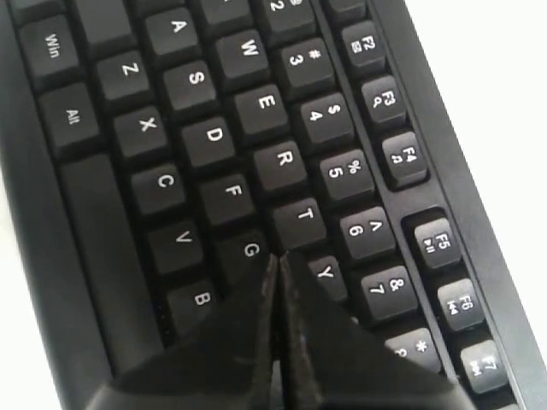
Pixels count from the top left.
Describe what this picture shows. A black keyboard with white lettering lies at an angle on a white surface, with a dark gripper reaching in from the bottom edge.
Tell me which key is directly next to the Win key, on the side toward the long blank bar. the Alt key
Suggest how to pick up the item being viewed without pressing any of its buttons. Grip it by its outer frame edges
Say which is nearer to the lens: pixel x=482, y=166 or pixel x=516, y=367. pixel x=516, y=367
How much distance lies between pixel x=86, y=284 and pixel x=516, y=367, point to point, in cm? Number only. 13.1
